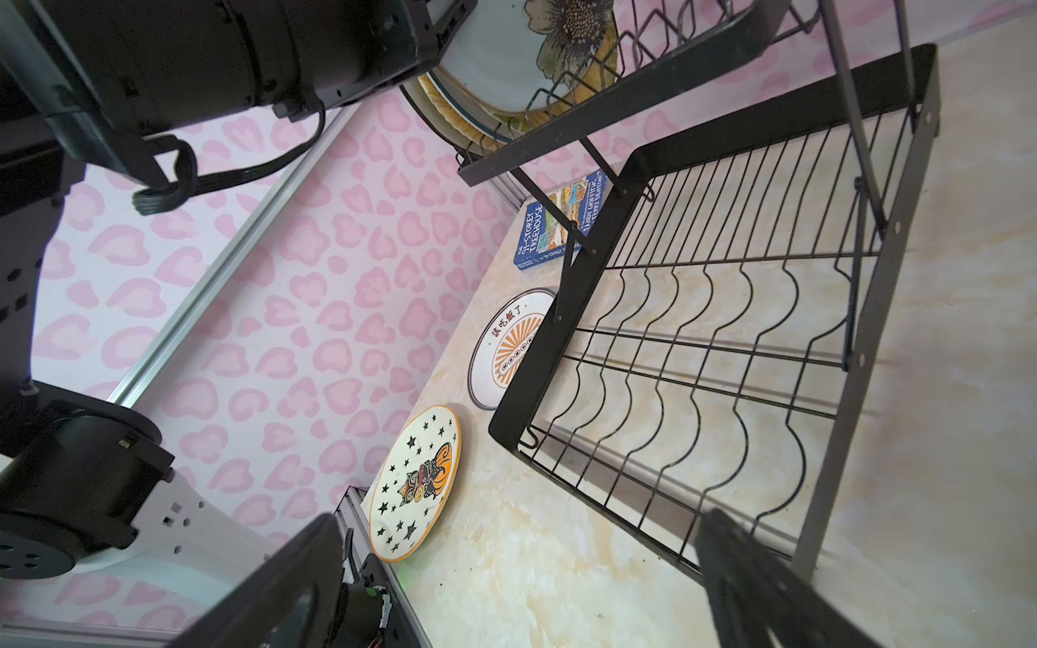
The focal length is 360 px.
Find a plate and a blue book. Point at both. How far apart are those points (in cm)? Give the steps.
Plate: at (498, 354), depth ≈ 60.3 cm
Blue book: at (578, 198), depth ≈ 63.4 cm
Difference across the image ≈ 28.7 cm
Depth difference = 63.4 - 60.3 = 3.1 cm
Total distance = sqrt(difference across the image^2 + depth difference^2) = sqrt(28.7^2 + 3.1^2) = 28.9 cm
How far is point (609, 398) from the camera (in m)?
0.402
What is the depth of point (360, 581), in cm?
54.2
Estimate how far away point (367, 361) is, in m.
0.768
